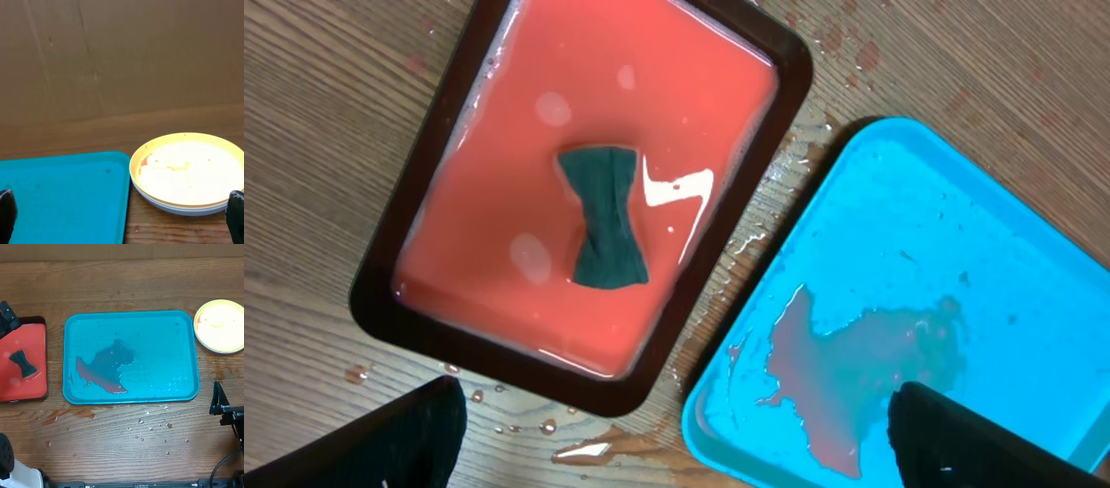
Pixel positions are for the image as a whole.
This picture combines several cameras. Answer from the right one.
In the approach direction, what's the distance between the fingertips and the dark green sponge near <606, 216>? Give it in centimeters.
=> 18.0 cm
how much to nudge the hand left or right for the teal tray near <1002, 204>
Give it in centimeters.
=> right 25.8 cm
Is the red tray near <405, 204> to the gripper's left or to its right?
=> left
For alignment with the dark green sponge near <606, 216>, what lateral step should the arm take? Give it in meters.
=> left 0.044 m
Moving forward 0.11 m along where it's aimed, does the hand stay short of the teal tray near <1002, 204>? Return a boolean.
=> true
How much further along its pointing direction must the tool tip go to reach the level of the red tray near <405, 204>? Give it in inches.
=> 6.6 in
